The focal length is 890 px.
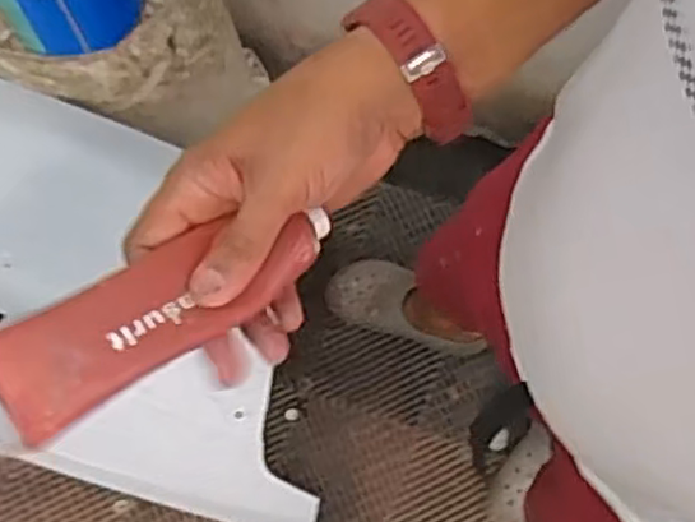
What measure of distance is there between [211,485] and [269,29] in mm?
818

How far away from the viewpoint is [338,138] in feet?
1.32

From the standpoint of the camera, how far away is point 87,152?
1.16 m

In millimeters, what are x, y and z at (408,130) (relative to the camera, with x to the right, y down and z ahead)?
(31, -64, 437)

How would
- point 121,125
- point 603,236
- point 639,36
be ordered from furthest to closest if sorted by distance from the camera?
point 121,125, point 603,236, point 639,36

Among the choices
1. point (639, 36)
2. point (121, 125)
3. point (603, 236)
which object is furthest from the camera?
point (121, 125)

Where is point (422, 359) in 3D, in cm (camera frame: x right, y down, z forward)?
(13.0, 16.5, 149.8)

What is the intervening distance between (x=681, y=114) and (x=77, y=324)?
0.848 ft

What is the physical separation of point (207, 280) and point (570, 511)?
51.9cm

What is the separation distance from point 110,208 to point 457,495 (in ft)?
2.34

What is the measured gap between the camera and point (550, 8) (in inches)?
16.68

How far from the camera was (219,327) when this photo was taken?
0.42m

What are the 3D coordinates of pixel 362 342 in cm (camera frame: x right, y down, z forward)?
(3.0, 13.7, 150.6)

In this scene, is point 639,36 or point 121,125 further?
point 121,125

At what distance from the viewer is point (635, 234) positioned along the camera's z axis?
36.9cm

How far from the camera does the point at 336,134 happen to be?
0.40 meters

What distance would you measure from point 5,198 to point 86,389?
2.832 feet

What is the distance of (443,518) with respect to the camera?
1439 millimetres

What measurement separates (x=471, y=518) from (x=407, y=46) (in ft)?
3.77

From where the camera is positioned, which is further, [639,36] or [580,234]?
[580,234]

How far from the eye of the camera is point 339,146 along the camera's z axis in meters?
0.40

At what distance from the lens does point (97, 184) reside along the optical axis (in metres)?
1.15
